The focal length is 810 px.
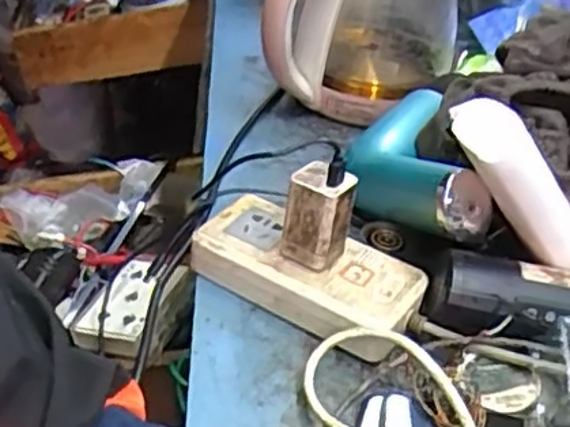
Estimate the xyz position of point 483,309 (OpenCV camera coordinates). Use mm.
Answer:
(119, 58, 485)

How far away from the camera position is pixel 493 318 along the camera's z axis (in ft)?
1.585

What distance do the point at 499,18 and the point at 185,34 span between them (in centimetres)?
60.1

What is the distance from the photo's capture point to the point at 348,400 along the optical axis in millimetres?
467

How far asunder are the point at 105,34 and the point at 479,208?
0.876 meters

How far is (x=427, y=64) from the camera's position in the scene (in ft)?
2.543

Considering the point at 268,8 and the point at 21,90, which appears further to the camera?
the point at 21,90

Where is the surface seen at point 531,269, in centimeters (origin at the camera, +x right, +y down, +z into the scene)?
(15.4, 3.5, 50.5)

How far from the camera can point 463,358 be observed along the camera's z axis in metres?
0.488

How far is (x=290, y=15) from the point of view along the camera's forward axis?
68.3cm

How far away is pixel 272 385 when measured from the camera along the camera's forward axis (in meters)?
0.475

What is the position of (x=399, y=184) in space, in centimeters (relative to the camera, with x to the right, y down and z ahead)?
(8.0, -2.1, 56.6)

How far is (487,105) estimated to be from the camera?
48.3 cm

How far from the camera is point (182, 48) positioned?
1294 millimetres

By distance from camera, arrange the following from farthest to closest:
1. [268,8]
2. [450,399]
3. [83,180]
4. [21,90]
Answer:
1. [21,90]
2. [83,180]
3. [268,8]
4. [450,399]

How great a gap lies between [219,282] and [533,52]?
0.267 m

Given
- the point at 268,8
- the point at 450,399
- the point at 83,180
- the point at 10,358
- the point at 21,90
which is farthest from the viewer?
the point at 21,90

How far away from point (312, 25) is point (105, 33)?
25.25 inches

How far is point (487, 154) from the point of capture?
0.460 metres

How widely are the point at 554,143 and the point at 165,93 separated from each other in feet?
4.644

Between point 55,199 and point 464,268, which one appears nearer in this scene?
point 464,268

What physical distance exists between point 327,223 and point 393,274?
5.8cm
